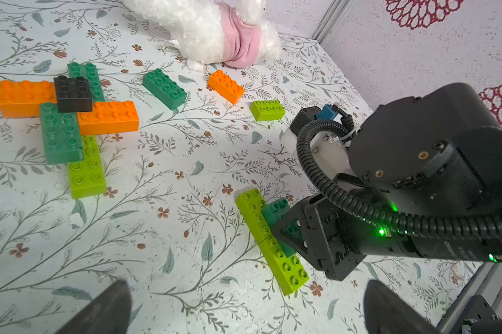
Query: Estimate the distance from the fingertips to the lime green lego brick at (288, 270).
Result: Roughly 0.219 m.
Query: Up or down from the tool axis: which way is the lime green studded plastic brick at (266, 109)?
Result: It's down in the gripper's frame.
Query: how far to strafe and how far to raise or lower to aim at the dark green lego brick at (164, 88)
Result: Approximately 0.133 m left and 0.001 m up.
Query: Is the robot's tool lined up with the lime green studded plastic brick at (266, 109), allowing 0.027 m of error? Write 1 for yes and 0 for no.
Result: 0
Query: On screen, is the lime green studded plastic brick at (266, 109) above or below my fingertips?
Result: The lime green studded plastic brick at (266, 109) appears above the fingertips in the picture.
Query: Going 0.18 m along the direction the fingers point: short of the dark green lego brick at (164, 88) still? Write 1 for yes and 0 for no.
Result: 1
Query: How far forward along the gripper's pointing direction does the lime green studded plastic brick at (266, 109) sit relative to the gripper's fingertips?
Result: About 0.385 m, forward only.
